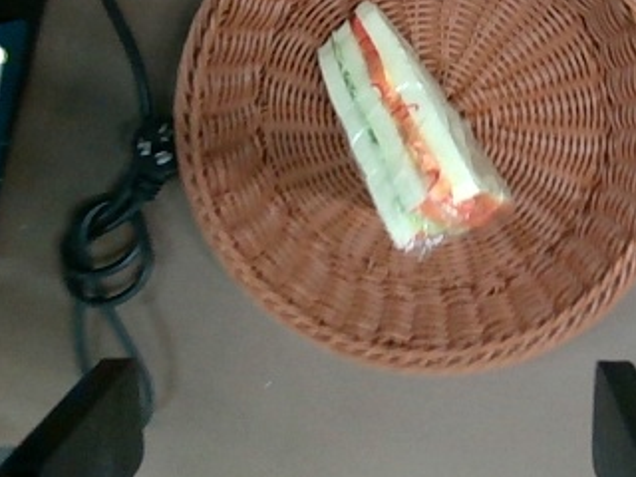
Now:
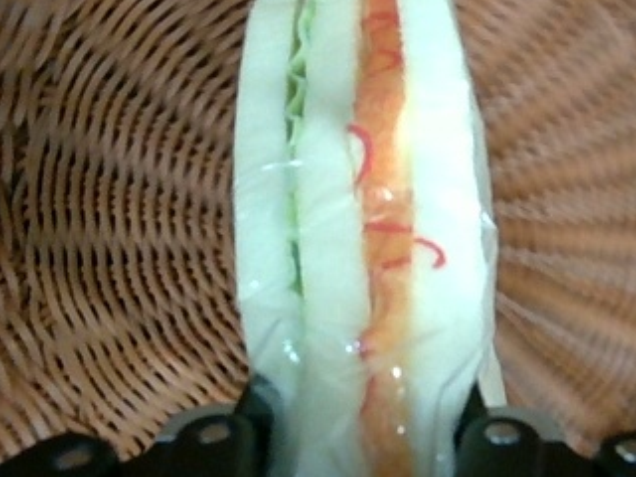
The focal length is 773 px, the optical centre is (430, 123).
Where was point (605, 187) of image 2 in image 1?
[547, 63]
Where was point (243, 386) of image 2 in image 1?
on the gripper
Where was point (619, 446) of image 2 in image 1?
on the gripper
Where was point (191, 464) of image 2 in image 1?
on the gripper
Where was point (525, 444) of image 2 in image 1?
on the gripper
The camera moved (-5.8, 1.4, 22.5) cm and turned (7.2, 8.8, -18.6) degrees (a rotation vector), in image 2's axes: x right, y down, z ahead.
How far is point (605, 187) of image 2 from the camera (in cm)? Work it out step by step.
Same point in image 1: (547, 63)
Lens distortion: small
Corrected for the turn = (547, 63) rotated by (-7.2, -8.8, 18.6) degrees = (427, 180)
Shift in x = 427 - 605 = -178 px
Pixels from centre = 427 - 430 = -3 px
Depth = (focal length × move right - pixels from centre × move ahead) / shift = (773 × (-5.8) - (-3) × 22.5) / (-178) = (-4483.4 - (-67.5)) / (-178) = -4415.9 / (-178) = 24.8 cm
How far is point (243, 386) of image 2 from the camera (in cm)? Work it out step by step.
Same point in image 1: it moves with the camera, so can't triangulate
Estimated depth ≈ 13.4 cm
